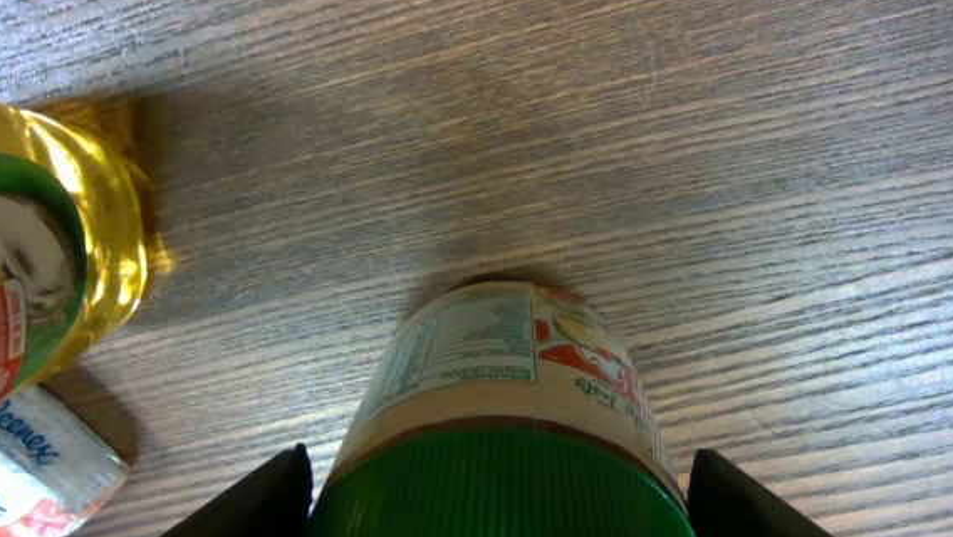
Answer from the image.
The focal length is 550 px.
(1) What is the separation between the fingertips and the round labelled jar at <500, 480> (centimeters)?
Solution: ~2.8cm
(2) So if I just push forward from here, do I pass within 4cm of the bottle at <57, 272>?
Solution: Nope
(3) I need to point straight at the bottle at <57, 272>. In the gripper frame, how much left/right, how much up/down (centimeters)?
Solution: 9.0cm left, 2.6cm up
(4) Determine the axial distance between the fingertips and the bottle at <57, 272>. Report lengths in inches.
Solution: ~1.1in
